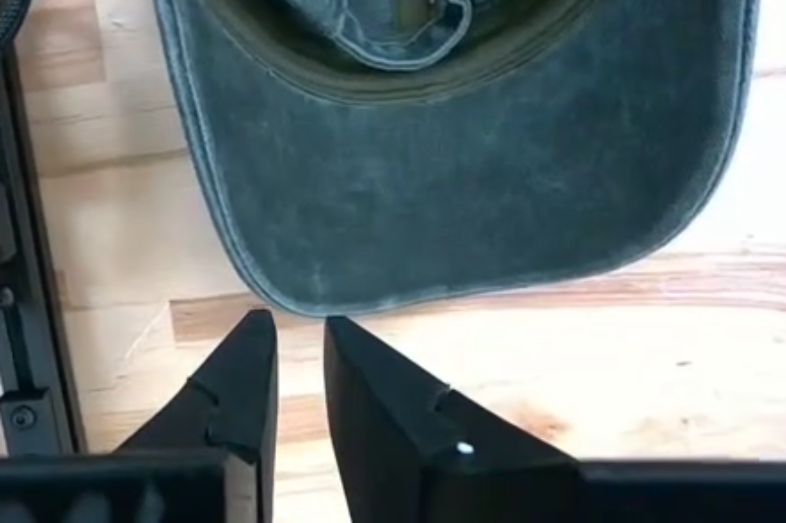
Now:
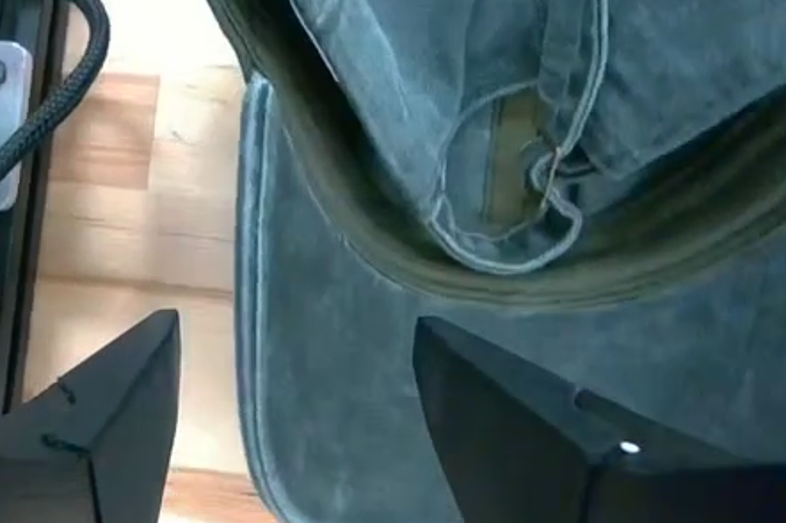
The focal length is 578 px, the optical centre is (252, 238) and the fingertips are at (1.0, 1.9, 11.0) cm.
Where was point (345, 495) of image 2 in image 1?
[323, 281]
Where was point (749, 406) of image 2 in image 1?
[629, 123]
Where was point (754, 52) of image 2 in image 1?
out of view
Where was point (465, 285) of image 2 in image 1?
[387, 88]
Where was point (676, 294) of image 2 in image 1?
[559, 47]
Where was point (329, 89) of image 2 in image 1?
out of view
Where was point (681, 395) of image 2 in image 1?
[575, 132]
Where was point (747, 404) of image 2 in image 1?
[628, 122]
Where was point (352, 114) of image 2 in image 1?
out of view
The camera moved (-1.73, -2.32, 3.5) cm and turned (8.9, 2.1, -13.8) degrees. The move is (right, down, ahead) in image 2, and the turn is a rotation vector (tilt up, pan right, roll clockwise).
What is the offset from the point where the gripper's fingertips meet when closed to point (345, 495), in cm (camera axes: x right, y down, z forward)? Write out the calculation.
Match in image 1: (323, 281)
Lens distortion: small
Without the rotation = (323, 281) rotated by (-8.9, -2.1, 13.8) degrees = (280, 386)
Shift in y = 386 − 495 = -109 px
Pixels from centre = 386 − 238 = 148 px
Depth = (focal length × move down − pixels from centre × move ahead) / shift = (578 × (-2.32) − 148 × 3.5) / (-109) = (-1340.96 − 518) / (-109) = -1858.96 / (-109) = 17.1 cm
Right of the camera = (x − centre x) × depth / focal length = (345 − 252) × 17.1 / 578 = 2.8 cm
Down from the camera = (y − centre y) × depth / focal length = (495 − 238) × 17.1 / 578 = 7.6 cm
From the fingertips = (right, down, depth) − fingertips = (2.8, 7.6, 17.1) − (1.0, 1.9, 11.0) = (1.8, 5.7, 6.1) cm
Between the fingers? no
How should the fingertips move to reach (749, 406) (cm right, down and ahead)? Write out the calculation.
Match in image 1: (629, 123)
Lens distortion: small
Without the rotation = (629, 123) rotated by (-8.9, -2.1, 13.8) degrees = (603, 302)
Shift in x = 603 − 749 = -146 px
Pixels from centre = 603 − 252 = 351 px
Depth = (focal length × move right − pixels from centre × move ahead) / shift = (578 × (-1.73) − 351 × 3.5) / (-146) = (-999.94 − 1228.5) / (-146) = -2228.44 / (-146) = 15.3 cm
Right of the camera ≈ 13.4 cm
Down from the camera ≈ 4.5 cm
From the fingertips = (right, down, depth) − fingertips = (13.4, 4.5, 15.3) − (1.0, 1.9, 11.0) = (12.4, 2.6, 4.3) cm
Between the fingers? no
